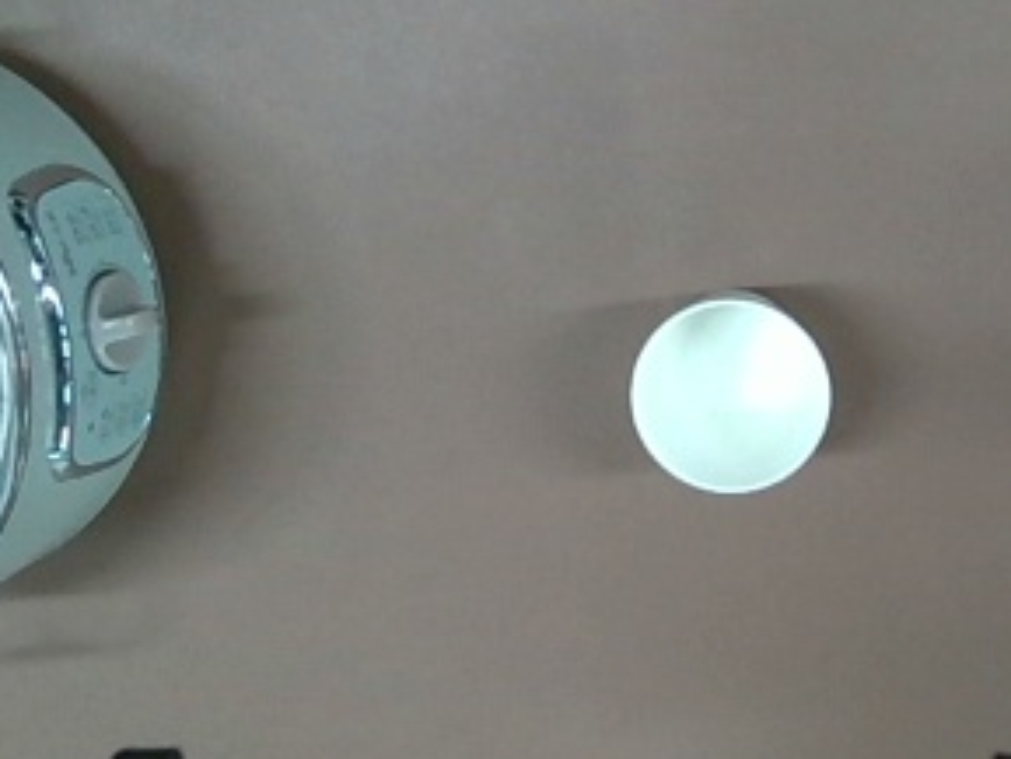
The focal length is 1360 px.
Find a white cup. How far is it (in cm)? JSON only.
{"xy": [725, 386], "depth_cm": 56.2}
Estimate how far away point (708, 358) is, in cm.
56.3
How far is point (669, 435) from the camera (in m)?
0.548
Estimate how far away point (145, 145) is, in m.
0.605
